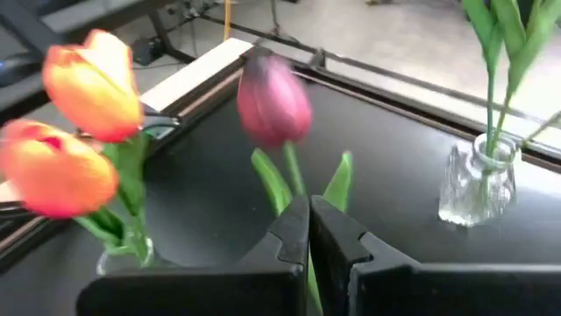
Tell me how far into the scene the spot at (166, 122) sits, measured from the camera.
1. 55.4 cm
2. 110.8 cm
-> 1.
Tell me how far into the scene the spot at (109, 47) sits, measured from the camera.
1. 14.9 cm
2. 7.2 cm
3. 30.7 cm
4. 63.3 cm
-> 1.
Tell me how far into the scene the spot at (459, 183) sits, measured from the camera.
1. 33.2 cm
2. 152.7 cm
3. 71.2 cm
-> 1.
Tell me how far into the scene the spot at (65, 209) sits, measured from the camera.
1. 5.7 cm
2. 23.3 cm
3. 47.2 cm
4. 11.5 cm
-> 4.
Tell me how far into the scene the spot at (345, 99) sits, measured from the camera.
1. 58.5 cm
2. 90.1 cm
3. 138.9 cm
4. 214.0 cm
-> 1.
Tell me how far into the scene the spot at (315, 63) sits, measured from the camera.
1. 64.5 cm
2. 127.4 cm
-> 1.
